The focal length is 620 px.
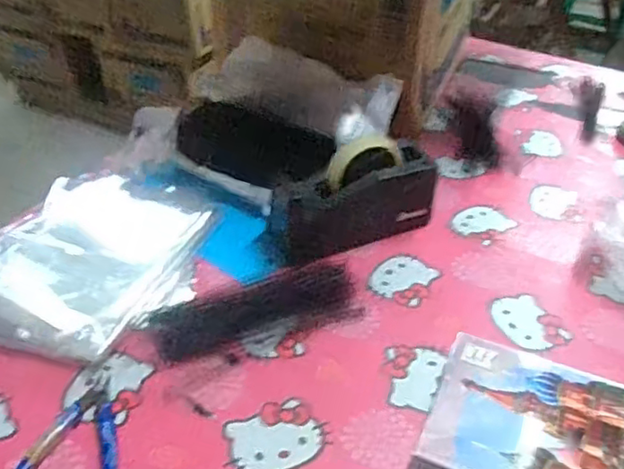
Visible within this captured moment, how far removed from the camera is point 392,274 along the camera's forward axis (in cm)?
73.2

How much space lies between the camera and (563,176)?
90.5 centimetres

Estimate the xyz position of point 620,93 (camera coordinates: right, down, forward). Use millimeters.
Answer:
(563, -256, 1093)

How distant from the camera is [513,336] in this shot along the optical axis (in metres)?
0.657

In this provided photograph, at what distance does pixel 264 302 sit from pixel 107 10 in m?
2.160

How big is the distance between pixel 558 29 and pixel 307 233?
228.0 centimetres

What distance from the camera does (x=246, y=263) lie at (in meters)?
0.748

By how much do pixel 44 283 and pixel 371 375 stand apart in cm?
36.8

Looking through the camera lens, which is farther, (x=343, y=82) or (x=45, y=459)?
(x=343, y=82)

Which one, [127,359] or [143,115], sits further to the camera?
[143,115]

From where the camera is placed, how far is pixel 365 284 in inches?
28.34

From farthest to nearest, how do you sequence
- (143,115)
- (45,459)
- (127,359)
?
(143,115)
(127,359)
(45,459)

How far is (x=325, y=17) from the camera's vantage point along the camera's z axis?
92.0 centimetres

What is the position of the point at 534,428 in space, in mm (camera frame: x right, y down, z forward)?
(192, 167, 519)

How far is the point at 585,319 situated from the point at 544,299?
0.163 feet

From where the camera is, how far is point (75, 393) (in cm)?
60.5

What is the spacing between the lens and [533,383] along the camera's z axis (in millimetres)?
558

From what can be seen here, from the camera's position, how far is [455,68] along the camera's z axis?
1.189m

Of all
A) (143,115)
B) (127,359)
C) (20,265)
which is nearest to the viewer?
(127,359)

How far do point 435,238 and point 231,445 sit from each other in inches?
14.52

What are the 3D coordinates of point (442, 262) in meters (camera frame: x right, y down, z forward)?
(0.159, 0.034, 0.746)

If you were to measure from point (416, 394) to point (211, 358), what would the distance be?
21.2 centimetres

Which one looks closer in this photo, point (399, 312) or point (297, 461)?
point (297, 461)
